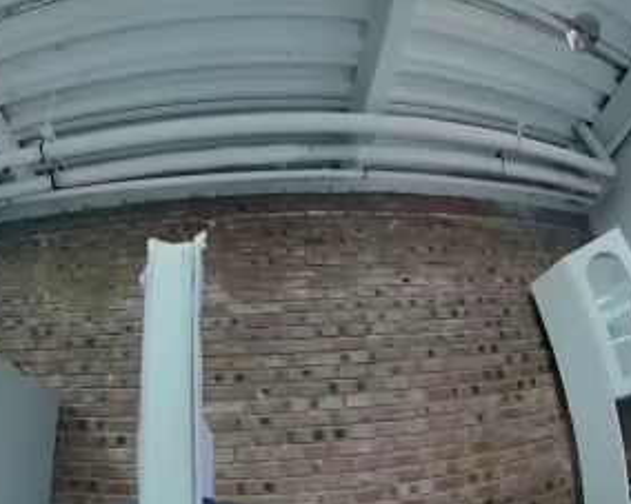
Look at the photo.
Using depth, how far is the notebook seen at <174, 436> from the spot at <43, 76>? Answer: 1.9m
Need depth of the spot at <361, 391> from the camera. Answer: 1.3m
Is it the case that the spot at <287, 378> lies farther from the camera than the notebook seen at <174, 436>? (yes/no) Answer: Yes
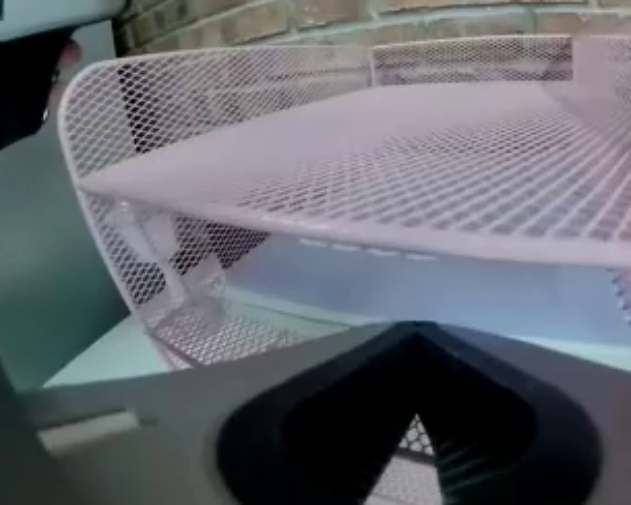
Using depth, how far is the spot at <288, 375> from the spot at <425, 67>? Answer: 0.3m
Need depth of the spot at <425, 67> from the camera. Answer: 0.3m
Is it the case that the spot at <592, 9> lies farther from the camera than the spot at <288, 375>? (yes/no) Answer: Yes
